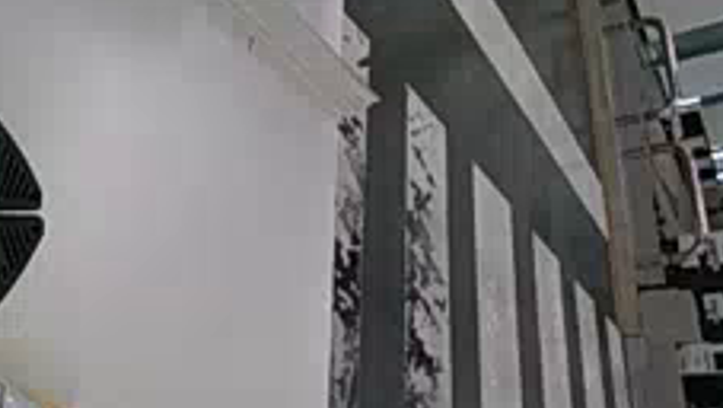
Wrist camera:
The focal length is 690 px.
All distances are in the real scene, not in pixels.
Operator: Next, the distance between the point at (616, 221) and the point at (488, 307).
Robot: Approximately 3.68 meters.
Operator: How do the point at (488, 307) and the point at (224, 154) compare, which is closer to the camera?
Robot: The point at (224, 154).
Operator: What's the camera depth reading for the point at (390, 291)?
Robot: Approximately 2.44 meters.
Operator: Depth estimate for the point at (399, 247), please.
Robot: Approximately 2.58 meters.
